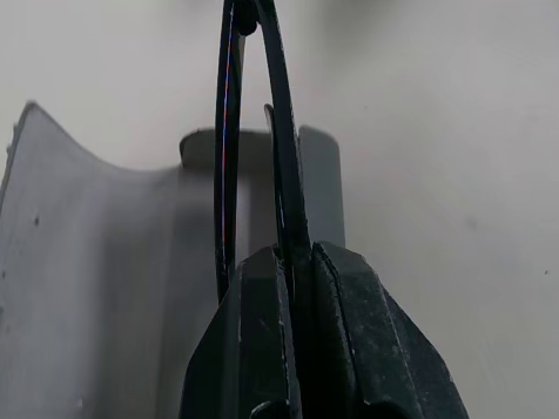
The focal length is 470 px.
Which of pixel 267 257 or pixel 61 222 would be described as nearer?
pixel 267 257

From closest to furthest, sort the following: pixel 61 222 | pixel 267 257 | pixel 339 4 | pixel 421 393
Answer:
pixel 421 393 → pixel 267 257 → pixel 61 222 → pixel 339 4

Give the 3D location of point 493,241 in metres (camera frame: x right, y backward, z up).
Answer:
(0.077, -0.171, -0.012)

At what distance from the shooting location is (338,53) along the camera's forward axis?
0.208 meters

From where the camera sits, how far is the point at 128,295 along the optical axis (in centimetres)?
14.9

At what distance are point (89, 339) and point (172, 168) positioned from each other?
2.71 inches

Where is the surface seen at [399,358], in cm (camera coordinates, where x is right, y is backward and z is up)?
(1.6, -6.3, -2.0)

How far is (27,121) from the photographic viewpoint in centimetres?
17.9

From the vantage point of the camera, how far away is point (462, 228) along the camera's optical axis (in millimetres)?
173

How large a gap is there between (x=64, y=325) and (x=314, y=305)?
96mm

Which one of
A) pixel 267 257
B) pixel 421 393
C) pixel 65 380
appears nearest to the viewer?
pixel 421 393

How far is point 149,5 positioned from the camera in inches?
8.55

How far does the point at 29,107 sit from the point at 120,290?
0.091 metres

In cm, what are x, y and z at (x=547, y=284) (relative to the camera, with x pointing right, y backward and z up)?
(9.2, -16.3, -2.6)

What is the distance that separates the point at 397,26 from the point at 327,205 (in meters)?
0.102

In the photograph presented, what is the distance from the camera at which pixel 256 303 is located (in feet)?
0.231

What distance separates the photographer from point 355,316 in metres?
0.067

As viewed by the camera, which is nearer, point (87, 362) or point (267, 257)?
point (267, 257)

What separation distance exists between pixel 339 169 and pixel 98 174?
9.2cm

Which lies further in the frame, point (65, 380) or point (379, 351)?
point (65, 380)

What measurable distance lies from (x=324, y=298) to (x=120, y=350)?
92mm

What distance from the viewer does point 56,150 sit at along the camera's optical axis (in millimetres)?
174

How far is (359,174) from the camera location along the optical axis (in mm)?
180
